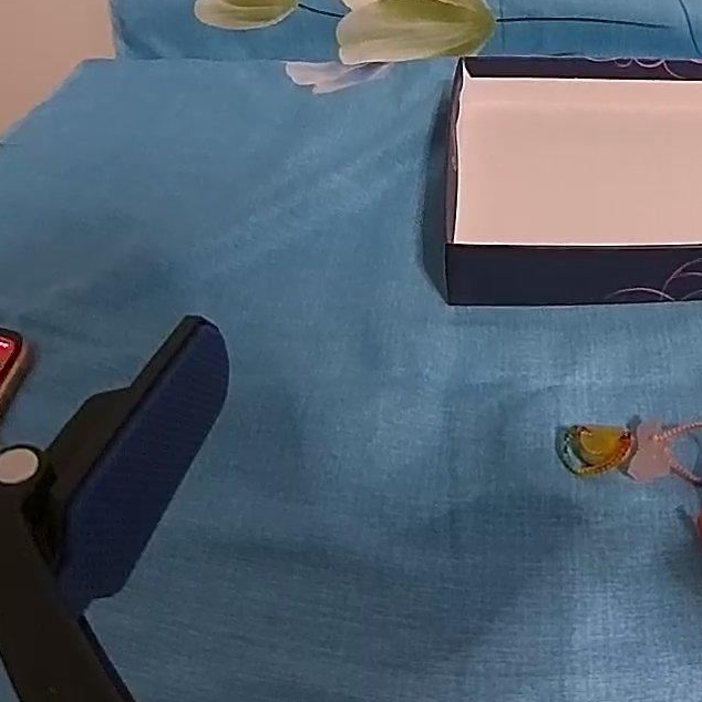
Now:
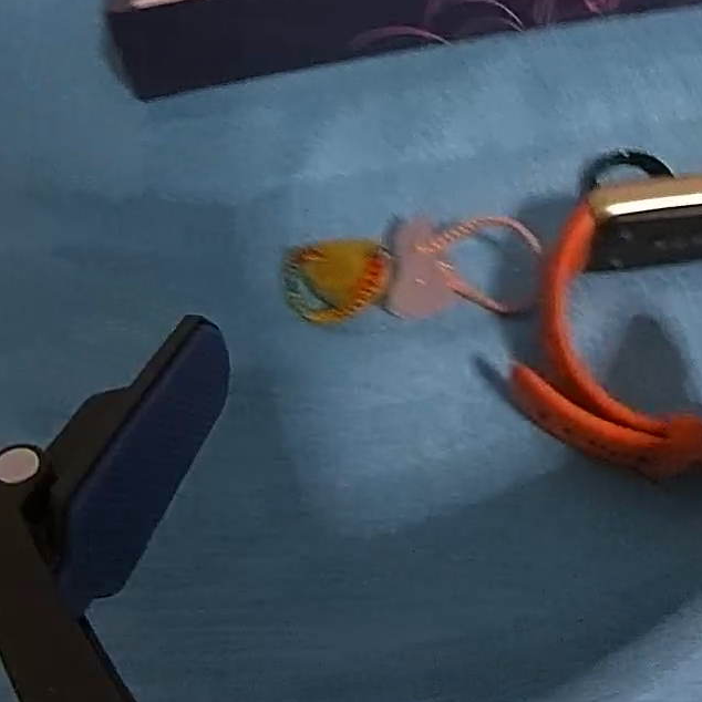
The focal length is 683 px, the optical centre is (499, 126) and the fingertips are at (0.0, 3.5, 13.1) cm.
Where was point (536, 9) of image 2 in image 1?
out of view
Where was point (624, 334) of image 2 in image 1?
out of view
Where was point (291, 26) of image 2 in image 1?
[571, 275]
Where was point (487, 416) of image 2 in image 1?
[680, 543]
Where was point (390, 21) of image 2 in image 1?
[640, 284]
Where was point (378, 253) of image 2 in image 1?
[626, 436]
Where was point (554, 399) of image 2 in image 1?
out of view
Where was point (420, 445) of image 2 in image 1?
[635, 554]
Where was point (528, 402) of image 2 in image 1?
out of view
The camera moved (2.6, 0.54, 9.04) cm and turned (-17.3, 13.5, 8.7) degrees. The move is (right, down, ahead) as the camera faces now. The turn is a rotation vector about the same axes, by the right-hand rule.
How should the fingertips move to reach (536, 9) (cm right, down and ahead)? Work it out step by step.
Same point in image 1: out of view, so can't triangulate
Estimated depth: about 20.2 cm
Right of the camera = (x - centre x) * depth / focal length = (536 - 499) * 20.2 / 683 = 1.1 cm
Down from the camera = (y - centre y) * depth / focal length = (9 - 126) * 20.2 / 683 = -3.5 cm
From the fingertips = (right, down, depth) - fingertips = (1.1, -3.5, 20.2) - (0.0, 3.5, 13.1) = (1.1, -7.0, 7.1) cm
Between the fingers? no
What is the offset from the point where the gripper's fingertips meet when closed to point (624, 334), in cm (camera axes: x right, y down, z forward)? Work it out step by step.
Same point in image 1: out of view, so can't triangulate
Estimated depth: about 14.0 cm
Right of the camera: about 2.7 cm
Down from the camera: about 4.5 cm
From the fingertips = (right, down, depth) - fingertips = (2.7, 4.5, 14.0) - (0.0, 3.5, 13.1) = (2.7, 1.0, 0.9) cm
Between the fingers? maybe
